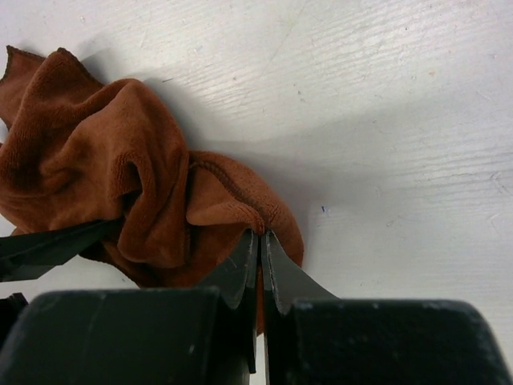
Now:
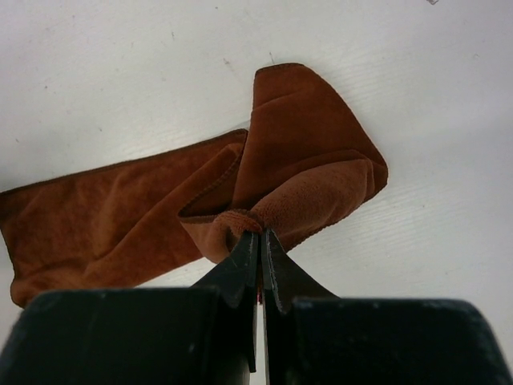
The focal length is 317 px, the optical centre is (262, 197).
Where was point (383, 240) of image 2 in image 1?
out of view
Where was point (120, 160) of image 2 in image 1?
out of view
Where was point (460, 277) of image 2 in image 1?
out of view
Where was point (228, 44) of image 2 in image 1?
out of view
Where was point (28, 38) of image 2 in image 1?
out of view
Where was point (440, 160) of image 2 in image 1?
out of view
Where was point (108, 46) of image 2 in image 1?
out of view
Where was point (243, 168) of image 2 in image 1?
moved
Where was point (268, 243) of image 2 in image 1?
on the gripper
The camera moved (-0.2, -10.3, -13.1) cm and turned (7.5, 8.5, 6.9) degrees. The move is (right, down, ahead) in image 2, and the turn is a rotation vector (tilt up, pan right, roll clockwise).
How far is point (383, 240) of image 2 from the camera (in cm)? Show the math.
Same point in image 1: out of view, so can't triangulate
Estimated depth ≈ 30.6 cm
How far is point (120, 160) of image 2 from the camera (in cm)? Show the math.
Same point in image 1: out of view, so can't triangulate
Estimated depth ≈ 33.6 cm
